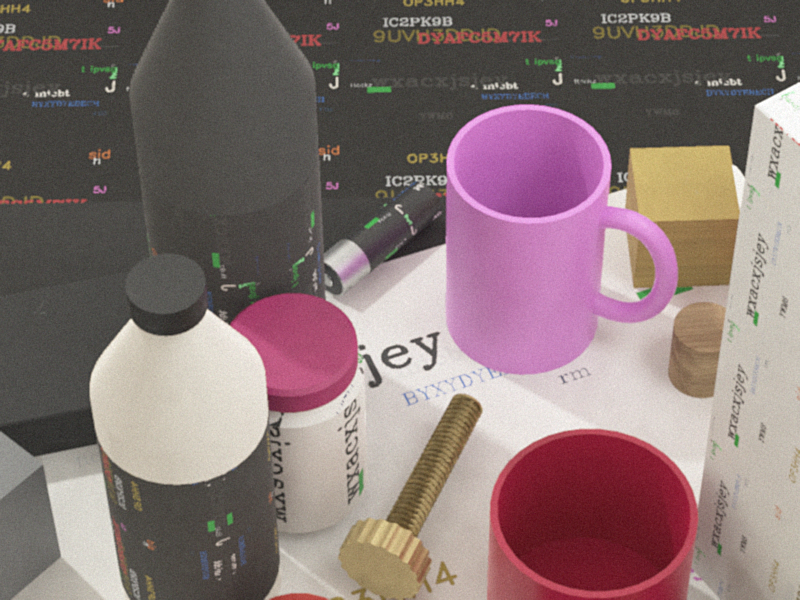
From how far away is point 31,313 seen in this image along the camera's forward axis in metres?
1.13

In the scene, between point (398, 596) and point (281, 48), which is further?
point (398, 596)

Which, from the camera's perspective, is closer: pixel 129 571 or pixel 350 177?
pixel 129 571

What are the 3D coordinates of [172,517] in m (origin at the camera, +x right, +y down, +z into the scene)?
(-0.090, 0.086, 0.973)

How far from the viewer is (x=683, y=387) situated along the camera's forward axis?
1.13 meters

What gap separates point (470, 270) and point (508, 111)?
7.4cm

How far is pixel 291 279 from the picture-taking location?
1050mm

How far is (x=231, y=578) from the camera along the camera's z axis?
101.3 cm

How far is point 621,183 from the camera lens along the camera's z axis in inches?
94.96

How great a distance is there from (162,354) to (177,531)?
9.0 cm

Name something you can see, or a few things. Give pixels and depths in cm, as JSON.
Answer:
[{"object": "cylinder", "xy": [696, 348], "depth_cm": 110.8}, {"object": "mug", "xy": [536, 265], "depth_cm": 108.4}]

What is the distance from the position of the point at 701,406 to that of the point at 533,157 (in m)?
0.14

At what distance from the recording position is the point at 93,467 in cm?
110.9

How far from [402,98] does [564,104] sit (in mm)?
164

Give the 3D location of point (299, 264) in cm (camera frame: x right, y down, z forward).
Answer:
(-4.3, -1.5, 104.9)

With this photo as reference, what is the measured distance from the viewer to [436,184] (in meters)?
2.41

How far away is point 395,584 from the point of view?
3.447 feet

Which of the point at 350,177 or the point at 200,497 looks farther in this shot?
the point at 350,177
